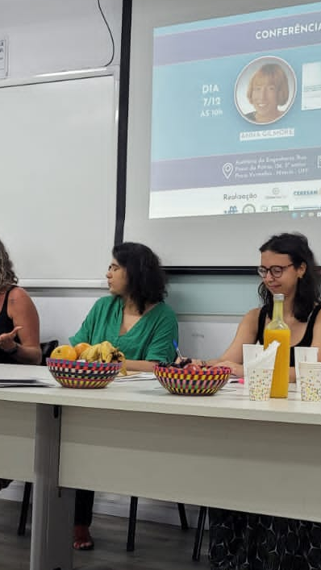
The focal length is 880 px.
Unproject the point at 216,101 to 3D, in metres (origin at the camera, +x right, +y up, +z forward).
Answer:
(0.23, 0.74, 3.62)

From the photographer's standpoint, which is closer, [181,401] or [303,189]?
[181,401]

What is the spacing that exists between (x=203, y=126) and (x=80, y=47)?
2.42ft

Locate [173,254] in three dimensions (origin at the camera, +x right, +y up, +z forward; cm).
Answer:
(5, 13, 367)

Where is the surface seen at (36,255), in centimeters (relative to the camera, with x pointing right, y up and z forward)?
(-56, 13, 403)

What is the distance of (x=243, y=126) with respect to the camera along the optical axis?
3.56m

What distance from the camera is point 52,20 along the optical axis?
13.3 feet

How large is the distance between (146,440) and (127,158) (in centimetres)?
189

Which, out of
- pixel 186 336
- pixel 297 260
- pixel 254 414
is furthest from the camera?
pixel 186 336

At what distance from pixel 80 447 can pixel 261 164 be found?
5.37 feet

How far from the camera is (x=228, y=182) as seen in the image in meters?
3.58

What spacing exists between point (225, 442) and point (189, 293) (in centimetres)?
164

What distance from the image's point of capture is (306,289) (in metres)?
3.02

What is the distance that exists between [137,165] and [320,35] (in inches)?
36.3

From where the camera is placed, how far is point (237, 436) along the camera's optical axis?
1997 mm

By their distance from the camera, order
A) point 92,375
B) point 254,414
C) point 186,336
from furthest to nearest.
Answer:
point 186,336 > point 92,375 > point 254,414

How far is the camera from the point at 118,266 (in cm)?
339

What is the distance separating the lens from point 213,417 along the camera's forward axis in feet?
6.53

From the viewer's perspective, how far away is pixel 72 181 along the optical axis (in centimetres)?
395

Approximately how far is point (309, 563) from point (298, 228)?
1.34 meters

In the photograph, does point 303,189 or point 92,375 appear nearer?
point 92,375

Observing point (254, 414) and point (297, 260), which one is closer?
point (254, 414)

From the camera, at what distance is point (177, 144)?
3.70 meters
